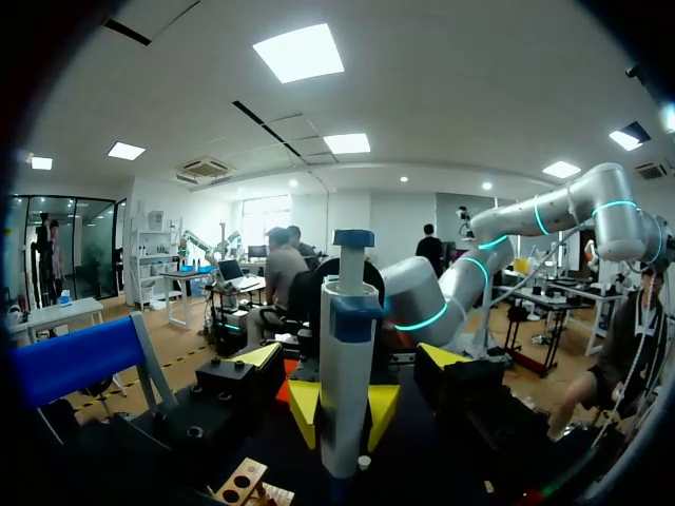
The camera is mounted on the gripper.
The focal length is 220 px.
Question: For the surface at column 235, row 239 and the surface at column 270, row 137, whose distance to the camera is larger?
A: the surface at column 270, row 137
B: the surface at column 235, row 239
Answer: B

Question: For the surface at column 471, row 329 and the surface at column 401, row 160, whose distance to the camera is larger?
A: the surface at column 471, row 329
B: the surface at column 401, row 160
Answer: B

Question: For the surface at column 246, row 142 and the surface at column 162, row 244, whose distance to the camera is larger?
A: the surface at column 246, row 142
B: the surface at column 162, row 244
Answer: B

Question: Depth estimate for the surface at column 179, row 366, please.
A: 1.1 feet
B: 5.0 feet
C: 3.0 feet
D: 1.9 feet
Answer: B

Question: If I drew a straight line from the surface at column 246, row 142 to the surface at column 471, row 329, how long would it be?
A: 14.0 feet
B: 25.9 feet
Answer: A

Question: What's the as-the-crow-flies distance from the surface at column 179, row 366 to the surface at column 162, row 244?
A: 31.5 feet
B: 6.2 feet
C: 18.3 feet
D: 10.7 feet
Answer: D

